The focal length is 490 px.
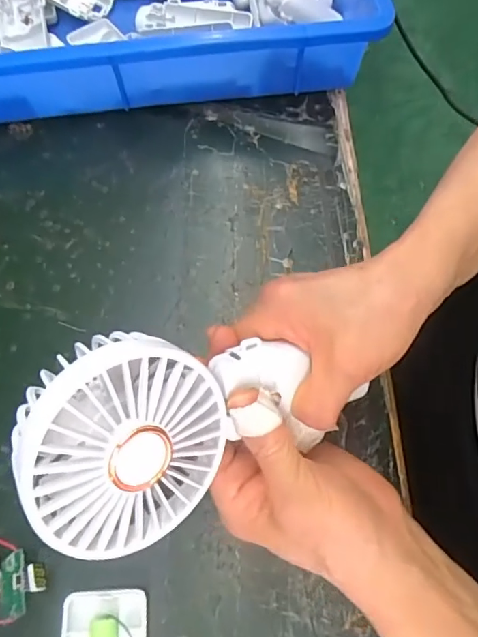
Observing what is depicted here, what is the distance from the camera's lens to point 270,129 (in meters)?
0.402

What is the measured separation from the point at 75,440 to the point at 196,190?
0.833ft

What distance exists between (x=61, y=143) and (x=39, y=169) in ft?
0.097

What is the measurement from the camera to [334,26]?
13.29 inches

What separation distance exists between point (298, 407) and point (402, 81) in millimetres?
1395

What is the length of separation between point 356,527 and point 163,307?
0.626 ft

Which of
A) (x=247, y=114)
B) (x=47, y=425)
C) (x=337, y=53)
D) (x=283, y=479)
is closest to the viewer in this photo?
(x=47, y=425)

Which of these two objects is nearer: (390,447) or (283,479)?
(283,479)

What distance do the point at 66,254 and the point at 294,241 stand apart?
17.6 centimetres

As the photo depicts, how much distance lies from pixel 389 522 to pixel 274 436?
2.68 inches

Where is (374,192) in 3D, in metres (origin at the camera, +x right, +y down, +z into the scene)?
(0.354, -0.335, 1.268)

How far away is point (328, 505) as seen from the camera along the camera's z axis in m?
0.224

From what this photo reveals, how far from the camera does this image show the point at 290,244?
36.9cm

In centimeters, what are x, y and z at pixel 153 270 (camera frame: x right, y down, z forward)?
(-6.5, -3.7, 36.4)

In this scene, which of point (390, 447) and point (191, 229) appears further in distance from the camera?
point (191, 229)

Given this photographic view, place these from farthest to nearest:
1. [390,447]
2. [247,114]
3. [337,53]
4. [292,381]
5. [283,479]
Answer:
[247,114], [337,53], [390,447], [292,381], [283,479]

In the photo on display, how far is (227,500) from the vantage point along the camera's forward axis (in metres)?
0.244

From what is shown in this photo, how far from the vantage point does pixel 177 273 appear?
0.363 m

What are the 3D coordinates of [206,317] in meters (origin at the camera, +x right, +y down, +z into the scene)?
(-0.024, -0.002, 0.352)

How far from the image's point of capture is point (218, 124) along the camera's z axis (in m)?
0.407

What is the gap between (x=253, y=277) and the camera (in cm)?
36.2

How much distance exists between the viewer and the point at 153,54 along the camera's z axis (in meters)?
0.340
